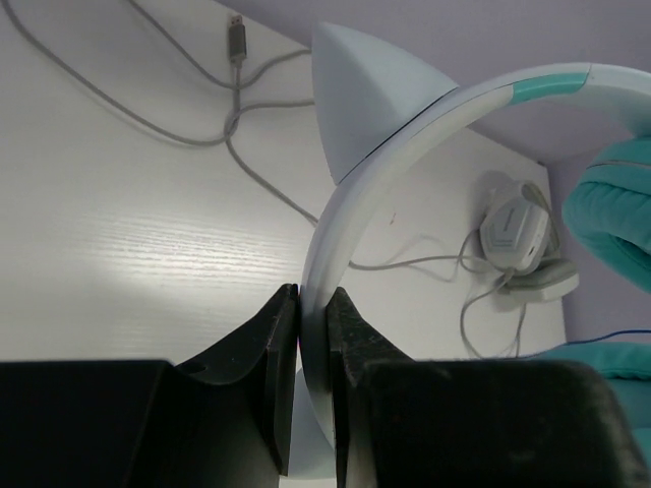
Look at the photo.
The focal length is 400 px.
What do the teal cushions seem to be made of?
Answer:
They seem to be made of soft, padded fabric.
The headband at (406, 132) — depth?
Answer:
11.1 centimeters
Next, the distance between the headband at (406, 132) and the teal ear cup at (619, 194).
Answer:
7.8 centimeters
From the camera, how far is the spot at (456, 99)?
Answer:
11.2 centimeters
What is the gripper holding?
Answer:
The headband of the headphones
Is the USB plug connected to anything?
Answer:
No, the USB plug is lying loose and unplugged.
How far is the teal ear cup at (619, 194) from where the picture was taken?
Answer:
13.0 centimeters
